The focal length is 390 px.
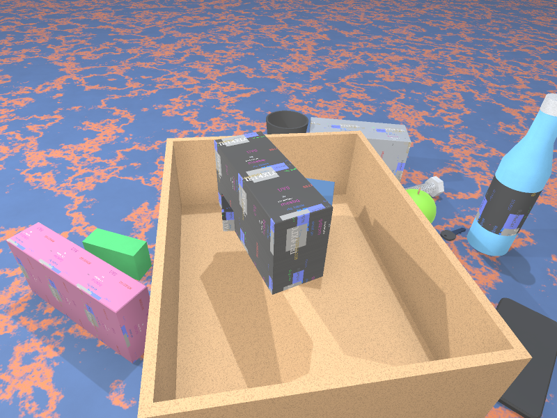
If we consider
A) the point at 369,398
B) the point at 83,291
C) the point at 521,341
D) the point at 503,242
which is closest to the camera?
the point at 369,398

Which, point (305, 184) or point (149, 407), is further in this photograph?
point (305, 184)

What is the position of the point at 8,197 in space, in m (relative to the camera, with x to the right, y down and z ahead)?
(-0.442, -0.019, 0.633)

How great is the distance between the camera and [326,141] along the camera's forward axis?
0.606 m

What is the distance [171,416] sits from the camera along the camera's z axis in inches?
10.31

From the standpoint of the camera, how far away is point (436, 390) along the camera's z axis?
1.023ft

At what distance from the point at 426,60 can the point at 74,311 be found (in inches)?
53.33

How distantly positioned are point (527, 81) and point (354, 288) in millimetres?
1115

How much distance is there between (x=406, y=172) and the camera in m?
0.752

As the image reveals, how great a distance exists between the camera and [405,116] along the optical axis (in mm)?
964

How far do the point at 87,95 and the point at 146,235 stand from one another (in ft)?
1.960

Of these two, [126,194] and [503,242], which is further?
[126,194]

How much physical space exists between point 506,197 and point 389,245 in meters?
0.169

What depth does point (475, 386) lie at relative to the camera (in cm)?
32.1

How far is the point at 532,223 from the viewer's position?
25.26 inches

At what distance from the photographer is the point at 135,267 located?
491 mm

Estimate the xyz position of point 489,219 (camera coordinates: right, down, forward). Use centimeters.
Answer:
(30.1, 1.4, 54.9)
